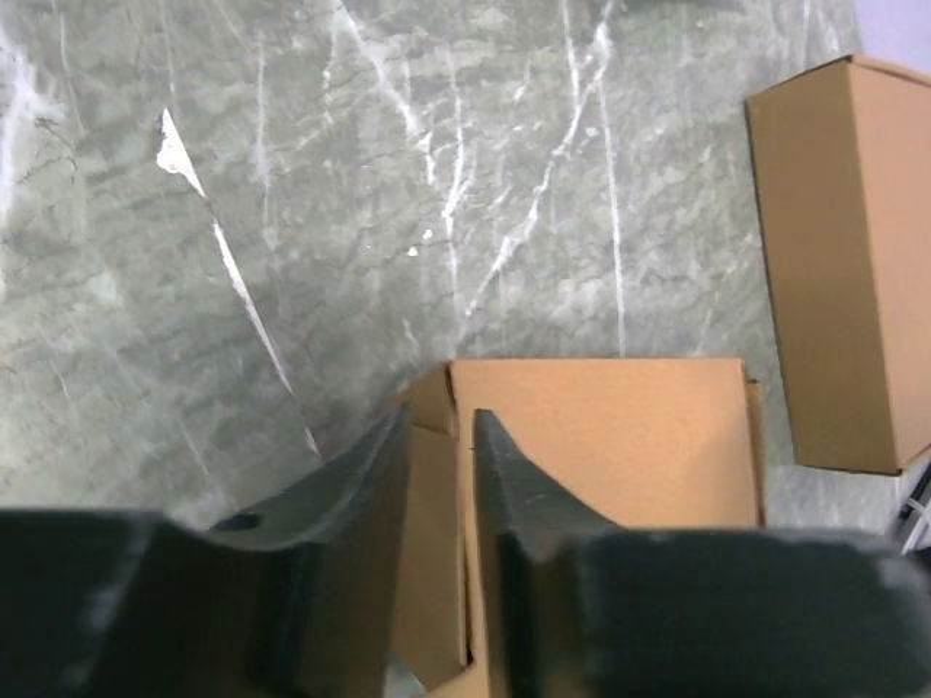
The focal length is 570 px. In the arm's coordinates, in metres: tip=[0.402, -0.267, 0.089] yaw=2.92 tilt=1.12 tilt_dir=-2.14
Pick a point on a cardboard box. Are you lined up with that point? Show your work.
Cardboard box: pixel (841, 131)
Spot straight below the gripper: (333, 420)
Error right in the picture ~ 0.292 m
Error up in the picture ~ 0.179 m
Picture right, in the arm's axes = (cos(yaw), sin(yaw)) = (cos(2.92), sin(2.92)) = (-0.976, 0.220)
Picture up, in the arm's axes = (-sin(yaw), cos(yaw)) = (-0.220, -0.976)
Move = error right * picture right + error up * picture up = 0.292 * (-0.976, 0.220) + 0.179 * (-0.220, -0.976) = (-0.324, -0.110) m
New position = tip + move = (0.402, -0.267) + (-0.324, -0.110) = (0.078, -0.377) m
Distance to move = sqrt((-0.324)**2 + (-0.110)**2) = 0.342 m
Lined up (within 0.02 m)? 0.342 >= 0.02, so no
